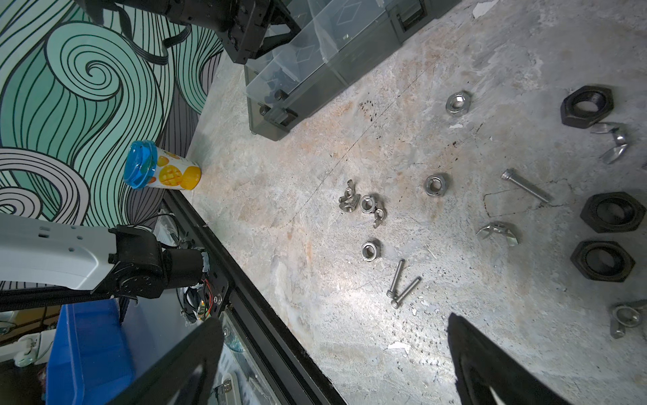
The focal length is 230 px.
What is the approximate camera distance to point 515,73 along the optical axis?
0.651 ft

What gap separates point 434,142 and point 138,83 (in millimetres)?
653

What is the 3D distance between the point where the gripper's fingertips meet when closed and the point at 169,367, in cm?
5.6

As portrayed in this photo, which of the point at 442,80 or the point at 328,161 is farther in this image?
the point at 328,161

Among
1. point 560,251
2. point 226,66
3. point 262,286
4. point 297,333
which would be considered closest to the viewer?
point 560,251

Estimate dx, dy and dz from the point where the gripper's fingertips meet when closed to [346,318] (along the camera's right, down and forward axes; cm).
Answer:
(2.0, 7.2, 15.9)

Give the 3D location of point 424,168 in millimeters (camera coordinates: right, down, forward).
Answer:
(98, -31, 232)

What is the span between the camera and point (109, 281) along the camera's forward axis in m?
0.305

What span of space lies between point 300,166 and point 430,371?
26.8cm

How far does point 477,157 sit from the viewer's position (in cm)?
20.6

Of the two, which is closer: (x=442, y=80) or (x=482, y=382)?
(x=482, y=382)

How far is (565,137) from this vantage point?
17.4cm

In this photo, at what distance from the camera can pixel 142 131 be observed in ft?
1.842

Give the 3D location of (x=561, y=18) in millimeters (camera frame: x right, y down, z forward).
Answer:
(192, -140, 186)

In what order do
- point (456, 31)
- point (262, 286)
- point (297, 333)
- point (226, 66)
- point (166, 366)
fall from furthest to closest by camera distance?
1. point (226, 66)
2. point (262, 286)
3. point (297, 333)
4. point (456, 31)
5. point (166, 366)

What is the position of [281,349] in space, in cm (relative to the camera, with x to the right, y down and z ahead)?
(-6.2, 18.3, 30.0)

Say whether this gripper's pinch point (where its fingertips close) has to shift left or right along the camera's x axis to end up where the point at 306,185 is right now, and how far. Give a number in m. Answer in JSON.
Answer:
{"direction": "left", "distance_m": 0.031}

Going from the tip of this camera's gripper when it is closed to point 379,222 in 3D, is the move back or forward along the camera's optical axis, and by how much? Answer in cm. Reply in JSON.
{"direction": "forward", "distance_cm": 14.8}

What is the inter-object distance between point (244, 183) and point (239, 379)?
0.287 metres

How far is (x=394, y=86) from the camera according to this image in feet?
0.876

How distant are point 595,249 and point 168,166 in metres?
0.605

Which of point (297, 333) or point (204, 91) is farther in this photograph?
point (204, 91)

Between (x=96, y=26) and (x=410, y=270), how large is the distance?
0.707 meters

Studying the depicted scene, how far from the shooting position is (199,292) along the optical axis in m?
0.421

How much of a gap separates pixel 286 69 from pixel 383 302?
1.015 ft

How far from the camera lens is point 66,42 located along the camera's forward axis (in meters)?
0.437

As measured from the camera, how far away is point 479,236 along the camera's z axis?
19.3 cm
